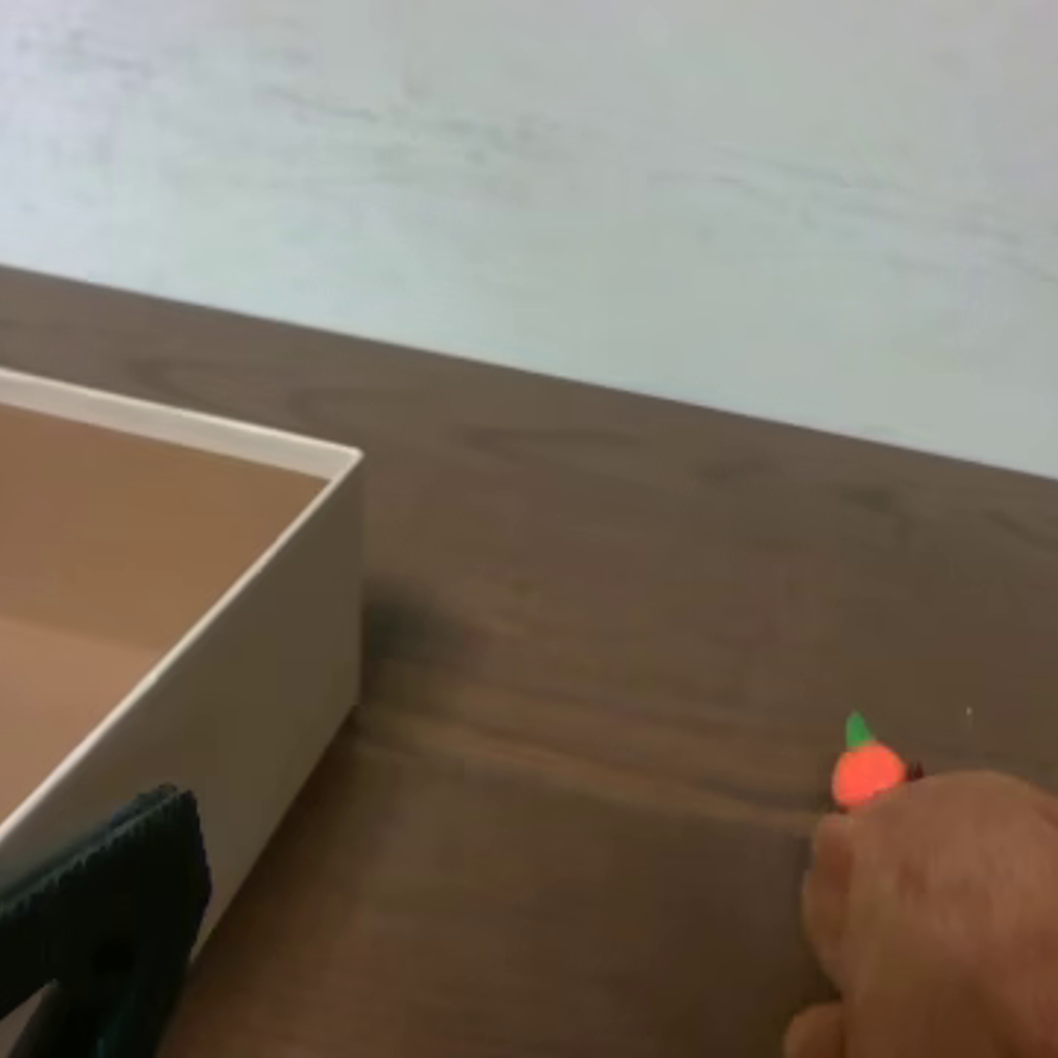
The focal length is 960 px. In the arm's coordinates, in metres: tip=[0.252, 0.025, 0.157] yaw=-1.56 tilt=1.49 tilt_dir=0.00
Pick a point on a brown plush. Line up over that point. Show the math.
Brown plush: pixel (962, 912)
Going straight down, the gripper lands: below the picture
Error right in the picture ≈ 0.085 m
Error up in the picture ≈ 0.083 m
Picture right, in the arm's axes = (cos(yaw), sin(yaw)) = (cos(-1.56), sin(-1.56)) = (0.011, -1.000)
Picture up, in the arm's axes = (-sin(yaw), cos(yaw)) = (1.000, 0.011)
Move = error right × picture right + error up × picture up = 0.085 × (0.011, -1.000) + 0.083 × (1.000, 0.011) = (0.084, -0.084) m
Goal = tip + move = (0.252, 0.025) + (0.084, -0.084) = (0.336, -0.059) m
Length of the move = √(0.084² + (-0.084)²) = 0.119 m
Already lined up (within 0.02 m)? 0.119 ≥ 0.02, so no
